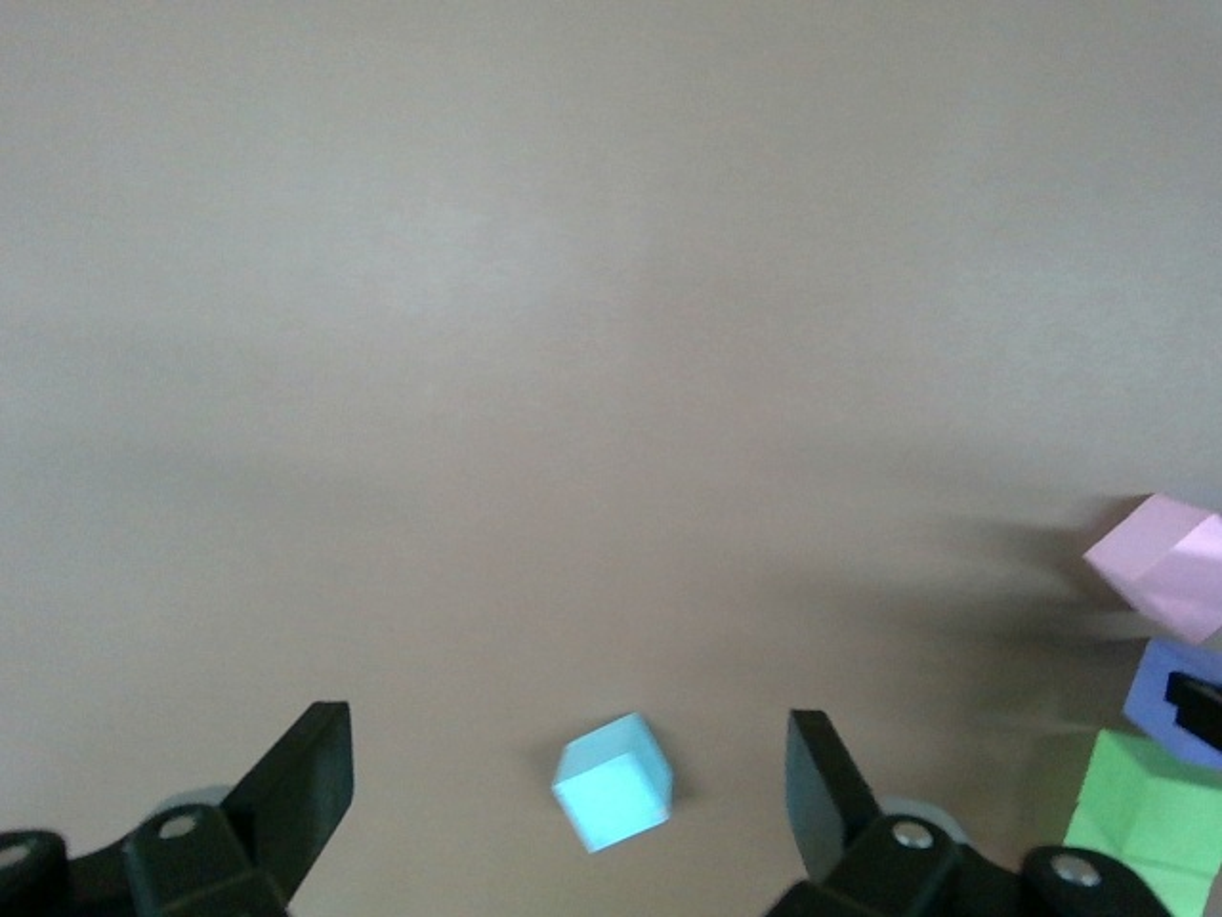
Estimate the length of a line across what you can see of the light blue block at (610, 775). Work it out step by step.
Actual size: about 8.0 cm
Edges: (588, 732), (639, 833)
Apparent size = sqrt((639 - 588)^2 + (833 - 732)^2) = 113 px
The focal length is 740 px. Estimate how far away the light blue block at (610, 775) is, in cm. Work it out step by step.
Depth = focal length * actual size / apparent size = 740 * 8.0 / 113 = 52.4 cm
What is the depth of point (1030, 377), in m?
0.505
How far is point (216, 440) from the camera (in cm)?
56.8
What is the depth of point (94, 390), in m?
0.570
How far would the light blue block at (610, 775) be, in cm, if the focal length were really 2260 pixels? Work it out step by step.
Depth = focal length * actual size / apparent size = 2260 * 8.0 / 113 = 160.0 cm
